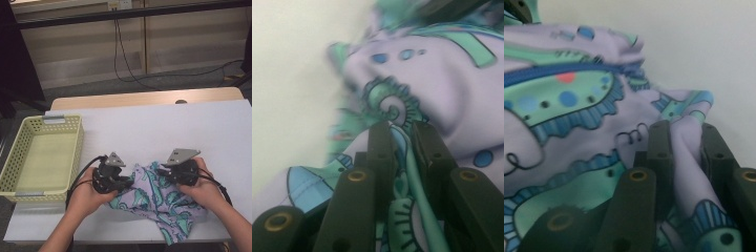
Can you tell how far the spot at (691, 73) is from the camera? Use a full sentence. -> The camera is separated from the spot at (691, 73) by 16.8 cm.
Where along the depth axis is the spot at (658, 47), counting from the camera? Use a full sentence. -> The camera is separated from the spot at (658, 47) by 18.5 cm.
What's the range from the camera to the cloth seen at (543, 131)? Use a full sentence. -> From the look of it, the cloth seen at (543, 131) is 9.8 cm from the camera.
For this image, determine the depth of the spot at (743, 13). Use a full sentence. -> In this image, the depth of the spot at (743, 13) is roughly 21.7 cm.
If I drew a straight line from the spot at (658, 47) to the spot at (607, 22), how long would it be? Use a full sentence. -> distance from the spot at (658, 47) to the spot at (607, 22) is roughly 5.3 cm
Which has the larger distance to the camera, the spot at (530, 174) or the spot at (747, 67)? Use a full sentence. -> Of the two, the spot at (530, 174) and the spot at (747, 67), the farther is the spot at (747, 67).
